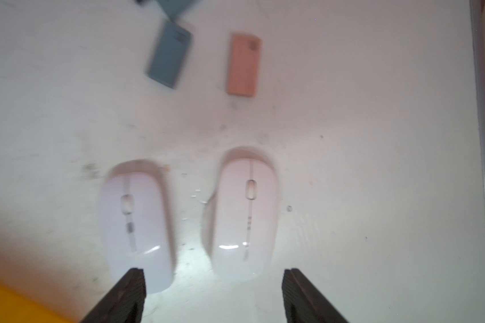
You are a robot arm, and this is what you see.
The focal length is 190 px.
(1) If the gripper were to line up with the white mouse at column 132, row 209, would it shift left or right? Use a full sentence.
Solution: With the gripper as reference, the white mouse at column 132, row 209 sits to the left.
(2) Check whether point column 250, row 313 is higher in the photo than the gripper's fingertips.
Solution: No.
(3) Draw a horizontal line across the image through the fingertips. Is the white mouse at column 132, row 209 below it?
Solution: No.
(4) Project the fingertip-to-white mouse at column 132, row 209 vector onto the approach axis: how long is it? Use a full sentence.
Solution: For the fingertips to be even with the white mouse at column 132, row 209, the arm must advance 7.8 cm.
